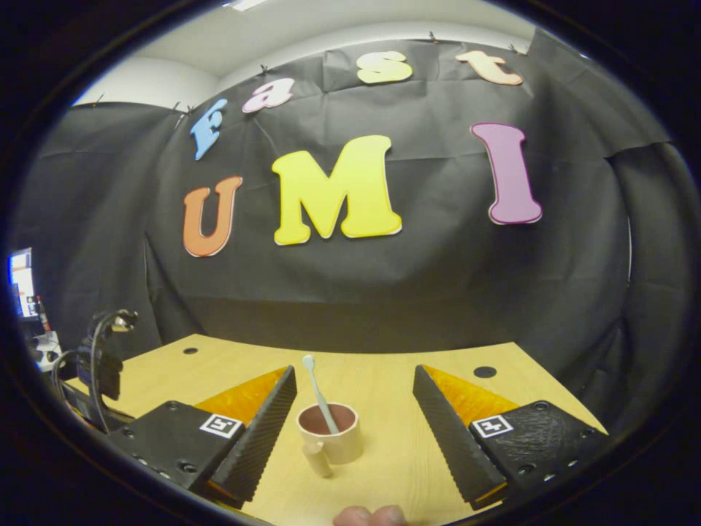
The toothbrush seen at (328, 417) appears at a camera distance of 0.24 meters.
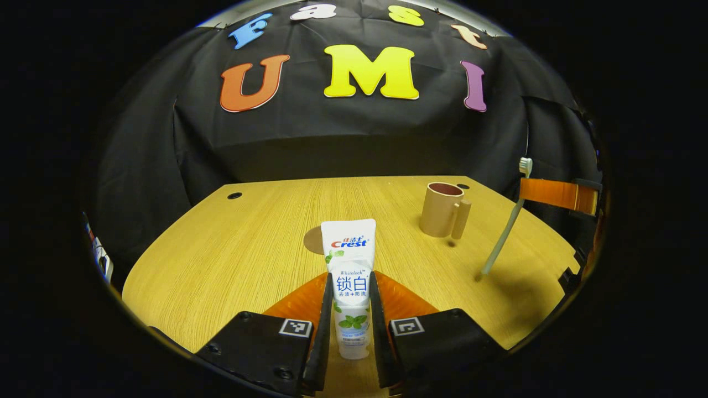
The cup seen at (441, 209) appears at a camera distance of 0.29 meters.
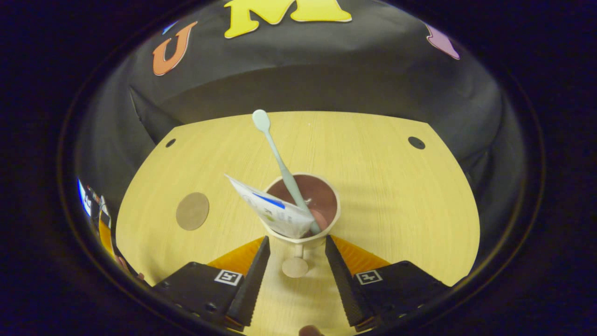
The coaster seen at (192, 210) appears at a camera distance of 0.23 meters.
